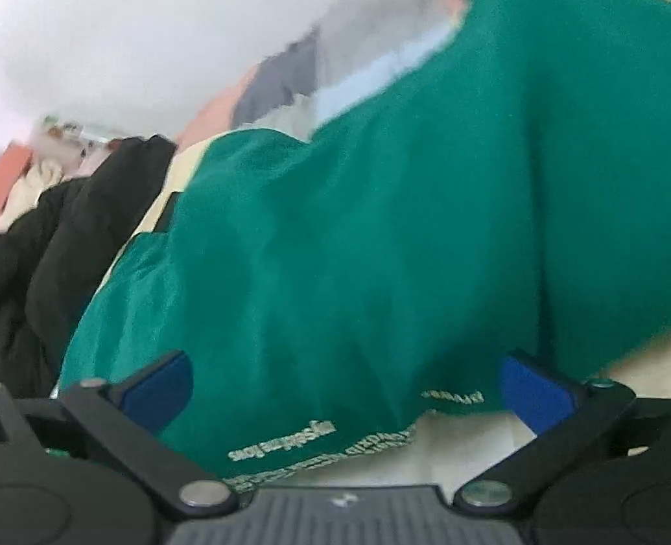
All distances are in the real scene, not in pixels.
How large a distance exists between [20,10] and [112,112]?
1.887ft

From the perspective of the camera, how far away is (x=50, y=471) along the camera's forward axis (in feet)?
0.19

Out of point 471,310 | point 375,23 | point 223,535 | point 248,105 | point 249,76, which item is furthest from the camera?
point 249,76

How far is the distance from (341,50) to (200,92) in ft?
4.35

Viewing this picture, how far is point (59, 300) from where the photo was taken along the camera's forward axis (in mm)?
555

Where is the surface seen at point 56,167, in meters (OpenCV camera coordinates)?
(-1.147, -0.411, 1.693)

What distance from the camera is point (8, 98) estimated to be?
1572mm

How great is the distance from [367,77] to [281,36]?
1215 mm

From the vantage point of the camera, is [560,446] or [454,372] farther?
[454,372]

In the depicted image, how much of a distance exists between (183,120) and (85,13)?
0.58 metres

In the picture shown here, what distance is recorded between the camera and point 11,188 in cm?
157.2

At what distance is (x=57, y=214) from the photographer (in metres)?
0.76

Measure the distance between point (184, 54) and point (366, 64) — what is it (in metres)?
1.32

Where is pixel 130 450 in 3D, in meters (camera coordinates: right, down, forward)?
(-0.033, 0.029, 0.069)

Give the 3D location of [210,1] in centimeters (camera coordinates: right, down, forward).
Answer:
(-41.4, -87.3, 134.5)

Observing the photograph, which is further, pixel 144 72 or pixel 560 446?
pixel 144 72

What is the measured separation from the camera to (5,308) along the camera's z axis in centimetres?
62.1

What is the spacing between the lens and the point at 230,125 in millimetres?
566

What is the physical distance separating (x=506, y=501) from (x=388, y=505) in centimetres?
1.6

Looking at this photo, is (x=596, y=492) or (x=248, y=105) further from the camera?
(x=248, y=105)

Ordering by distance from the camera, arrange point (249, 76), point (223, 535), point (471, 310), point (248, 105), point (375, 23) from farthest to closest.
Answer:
point (249, 76) → point (248, 105) → point (375, 23) → point (471, 310) → point (223, 535)

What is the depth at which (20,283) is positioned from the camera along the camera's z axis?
26.27 inches

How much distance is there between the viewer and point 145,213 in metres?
0.61
